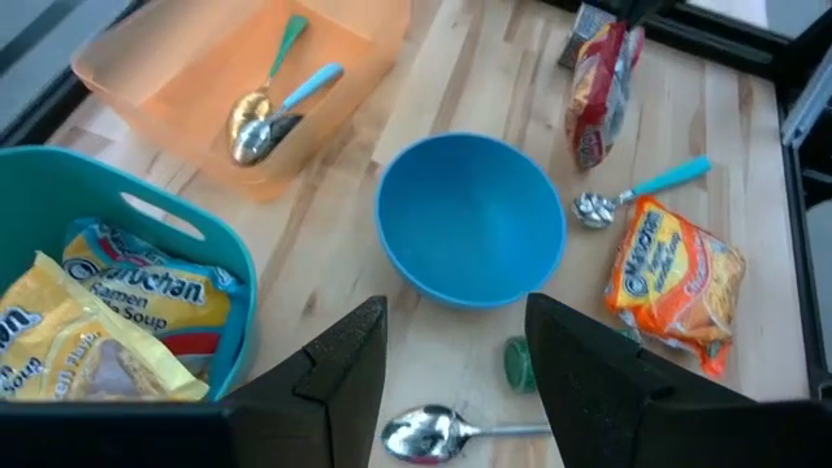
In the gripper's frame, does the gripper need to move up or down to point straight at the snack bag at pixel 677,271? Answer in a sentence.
In the end effector's frame, the vertical direction toward the snack bag at pixel 677,271 is down.
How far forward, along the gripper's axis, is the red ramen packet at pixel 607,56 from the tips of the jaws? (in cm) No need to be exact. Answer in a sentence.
The approach-axis offset between the TCP and the red ramen packet at pixel 607,56 is 27cm.
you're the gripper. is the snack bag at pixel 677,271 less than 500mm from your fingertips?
yes
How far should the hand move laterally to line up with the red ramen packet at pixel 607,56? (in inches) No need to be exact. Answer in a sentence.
The lateral move that lines the hand up with the red ramen packet at pixel 607,56 is 6in right.
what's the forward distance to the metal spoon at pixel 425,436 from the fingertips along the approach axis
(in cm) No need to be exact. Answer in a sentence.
Looking down the gripper's axis, the fingertips are behind the metal spoon at pixel 425,436 by 15cm.
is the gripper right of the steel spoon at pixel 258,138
yes
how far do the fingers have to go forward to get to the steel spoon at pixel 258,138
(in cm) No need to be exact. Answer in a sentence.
Counting only the direction the gripper points, the steel spoon at pixel 258,138 is ahead of the jaw tips by 30cm.
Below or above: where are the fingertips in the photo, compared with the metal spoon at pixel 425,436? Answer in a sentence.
The fingertips appear above the metal spoon at pixel 425,436 in the photo.
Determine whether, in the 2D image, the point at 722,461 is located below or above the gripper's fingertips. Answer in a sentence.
The point at 722,461 appears below the gripper's fingertips in the 2D image.
